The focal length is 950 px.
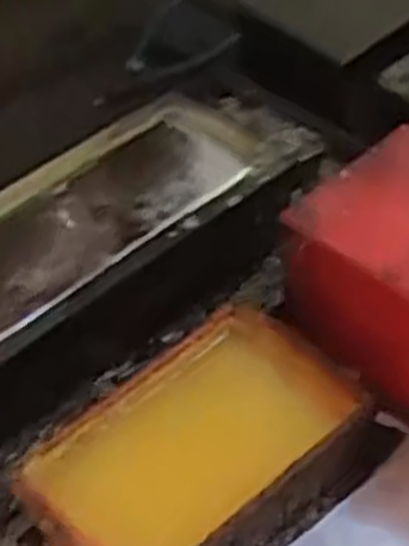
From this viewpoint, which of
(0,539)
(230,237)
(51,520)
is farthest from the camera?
(230,237)

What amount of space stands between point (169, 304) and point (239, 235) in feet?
0.25

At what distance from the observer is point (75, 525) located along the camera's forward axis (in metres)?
0.55

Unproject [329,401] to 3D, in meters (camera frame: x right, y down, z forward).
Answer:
(0.080, 0.081, 0.592)

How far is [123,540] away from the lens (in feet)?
1.75

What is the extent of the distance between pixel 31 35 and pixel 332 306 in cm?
62.7

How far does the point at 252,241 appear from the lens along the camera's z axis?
0.74 meters

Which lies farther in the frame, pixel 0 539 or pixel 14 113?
pixel 14 113

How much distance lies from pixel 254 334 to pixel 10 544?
0.689 feet

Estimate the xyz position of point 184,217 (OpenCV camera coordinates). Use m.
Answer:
(-0.014, -0.039, 0.696)

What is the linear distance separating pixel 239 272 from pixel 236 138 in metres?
0.10

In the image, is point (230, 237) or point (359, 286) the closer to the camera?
point (359, 286)

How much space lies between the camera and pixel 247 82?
0.94 meters

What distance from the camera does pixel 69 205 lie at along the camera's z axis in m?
0.71

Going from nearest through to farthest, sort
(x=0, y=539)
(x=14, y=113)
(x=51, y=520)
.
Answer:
(x=51, y=520) → (x=0, y=539) → (x=14, y=113)

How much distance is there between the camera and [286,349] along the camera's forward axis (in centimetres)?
61.8

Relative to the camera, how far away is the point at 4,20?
111.1 cm

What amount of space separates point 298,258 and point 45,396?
0.23 m

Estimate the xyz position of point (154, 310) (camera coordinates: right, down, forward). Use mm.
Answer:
(-39, 30, 744)

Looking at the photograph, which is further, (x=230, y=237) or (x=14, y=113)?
(x=14, y=113)

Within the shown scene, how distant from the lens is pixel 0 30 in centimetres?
111.1

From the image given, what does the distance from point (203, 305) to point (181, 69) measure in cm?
29.9

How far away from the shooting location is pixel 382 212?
0.62 meters
